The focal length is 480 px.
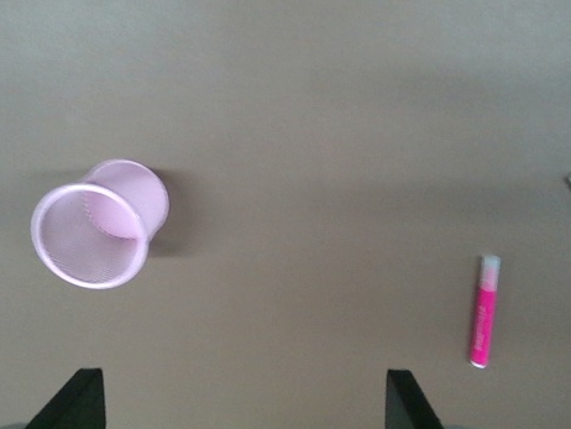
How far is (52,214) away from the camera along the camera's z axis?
15.51 inches

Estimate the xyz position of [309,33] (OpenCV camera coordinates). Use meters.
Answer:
(0.021, -0.158, 0.421)

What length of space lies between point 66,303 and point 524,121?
19.62 inches

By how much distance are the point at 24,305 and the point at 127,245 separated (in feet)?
0.51

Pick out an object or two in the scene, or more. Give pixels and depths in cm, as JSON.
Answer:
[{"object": "pink cup", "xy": [98, 225], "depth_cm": 46.7}]

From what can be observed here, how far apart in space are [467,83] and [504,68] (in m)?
0.04

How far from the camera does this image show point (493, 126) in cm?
45.3

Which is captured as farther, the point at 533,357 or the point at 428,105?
the point at 533,357

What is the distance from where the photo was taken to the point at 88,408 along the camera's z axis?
0.14m

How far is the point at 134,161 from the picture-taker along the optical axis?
0.46m

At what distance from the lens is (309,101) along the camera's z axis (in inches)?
17.37

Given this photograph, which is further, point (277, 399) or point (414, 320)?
point (277, 399)

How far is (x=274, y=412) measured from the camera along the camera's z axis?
0.56m

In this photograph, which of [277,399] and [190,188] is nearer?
[190,188]

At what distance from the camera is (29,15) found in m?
0.41

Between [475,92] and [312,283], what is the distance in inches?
9.60

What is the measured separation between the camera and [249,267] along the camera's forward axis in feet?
1.63

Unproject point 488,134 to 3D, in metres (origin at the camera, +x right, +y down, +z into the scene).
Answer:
(0.192, -0.076, 0.455)
